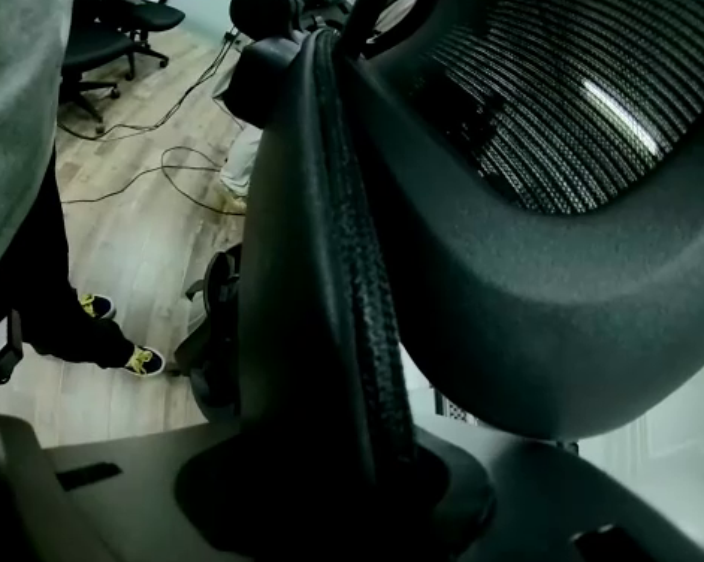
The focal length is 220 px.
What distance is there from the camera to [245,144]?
97.6 cm

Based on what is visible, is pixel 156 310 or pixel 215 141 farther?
pixel 215 141

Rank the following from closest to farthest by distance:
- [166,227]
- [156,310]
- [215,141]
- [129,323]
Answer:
[129,323] < [156,310] < [166,227] < [215,141]

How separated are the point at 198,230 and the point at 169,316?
1.440ft

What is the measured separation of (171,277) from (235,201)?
0.584m

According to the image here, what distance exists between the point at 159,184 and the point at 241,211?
1.516ft

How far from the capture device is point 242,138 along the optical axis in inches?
38.38

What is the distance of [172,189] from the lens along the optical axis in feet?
2.951

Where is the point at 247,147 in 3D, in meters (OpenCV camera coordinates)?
(-0.520, -0.686, 0.982)

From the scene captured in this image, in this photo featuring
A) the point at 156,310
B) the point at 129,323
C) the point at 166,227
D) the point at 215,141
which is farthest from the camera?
the point at 215,141

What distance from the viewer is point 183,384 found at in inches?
27.62

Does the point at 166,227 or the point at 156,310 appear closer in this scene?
the point at 156,310

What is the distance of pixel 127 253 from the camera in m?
0.679

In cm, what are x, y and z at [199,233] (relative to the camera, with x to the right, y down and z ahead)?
(-74.0, -23.6, 95.4)

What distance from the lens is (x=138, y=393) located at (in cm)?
55.3

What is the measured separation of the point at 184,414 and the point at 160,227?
81.6cm

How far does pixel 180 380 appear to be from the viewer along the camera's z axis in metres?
0.699

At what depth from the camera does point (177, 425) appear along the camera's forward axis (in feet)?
2.048

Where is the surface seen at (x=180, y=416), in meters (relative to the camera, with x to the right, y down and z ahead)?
(-0.653, 0.521, 0.645)

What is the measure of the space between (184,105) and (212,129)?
291 millimetres

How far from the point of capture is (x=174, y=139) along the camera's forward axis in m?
0.963

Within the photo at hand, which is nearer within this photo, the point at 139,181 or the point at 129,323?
the point at 129,323

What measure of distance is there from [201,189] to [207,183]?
2.47 inches
